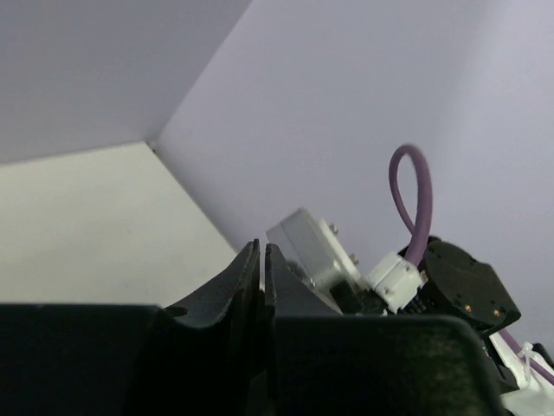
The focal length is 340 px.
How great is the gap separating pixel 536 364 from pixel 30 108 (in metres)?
0.758

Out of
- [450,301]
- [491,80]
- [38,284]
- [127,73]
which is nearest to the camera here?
[450,301]

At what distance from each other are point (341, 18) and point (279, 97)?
19.5 centimetres

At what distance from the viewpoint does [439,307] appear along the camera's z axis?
18.0 cm

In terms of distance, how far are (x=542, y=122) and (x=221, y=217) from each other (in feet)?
2.315

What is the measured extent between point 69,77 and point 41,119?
0.093m

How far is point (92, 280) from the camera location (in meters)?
0.575

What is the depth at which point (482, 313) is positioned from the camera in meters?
0.183

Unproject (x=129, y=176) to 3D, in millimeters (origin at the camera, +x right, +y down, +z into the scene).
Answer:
(-334, -77, 771)

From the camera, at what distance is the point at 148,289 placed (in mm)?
637

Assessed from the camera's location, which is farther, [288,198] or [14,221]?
[288,198]

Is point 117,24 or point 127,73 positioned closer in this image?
point 117,24

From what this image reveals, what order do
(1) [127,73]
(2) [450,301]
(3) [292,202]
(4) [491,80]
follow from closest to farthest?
1. (2) [450,301]
2. (4) [491,80]
3. (1) [127,73]
4. (3) [292,202]

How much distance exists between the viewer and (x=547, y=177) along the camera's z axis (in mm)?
589

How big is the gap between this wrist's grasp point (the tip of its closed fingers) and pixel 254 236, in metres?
0.730

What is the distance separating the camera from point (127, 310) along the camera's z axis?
0.036 metres

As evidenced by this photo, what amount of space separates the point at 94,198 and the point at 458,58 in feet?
2.393

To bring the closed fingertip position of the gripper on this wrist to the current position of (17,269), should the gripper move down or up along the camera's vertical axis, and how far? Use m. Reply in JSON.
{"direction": "down", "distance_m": 0.072}

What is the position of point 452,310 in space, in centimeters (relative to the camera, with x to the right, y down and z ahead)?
(9.3, 5.3, 17.7)

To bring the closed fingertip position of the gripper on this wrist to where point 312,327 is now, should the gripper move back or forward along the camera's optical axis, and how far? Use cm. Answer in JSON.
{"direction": "back", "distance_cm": 11.2}

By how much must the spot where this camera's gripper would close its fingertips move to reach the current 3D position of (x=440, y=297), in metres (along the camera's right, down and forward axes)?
(0.094, 0.029, 0.031)

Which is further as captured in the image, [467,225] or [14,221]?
[467,225]

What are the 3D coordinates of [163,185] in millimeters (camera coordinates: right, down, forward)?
(-276, -61, 829)

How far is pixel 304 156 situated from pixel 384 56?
0.829ft

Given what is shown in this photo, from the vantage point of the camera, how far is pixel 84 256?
590 mm

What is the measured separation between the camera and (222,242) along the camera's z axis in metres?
0.849

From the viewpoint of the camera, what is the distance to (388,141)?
67.5 cm
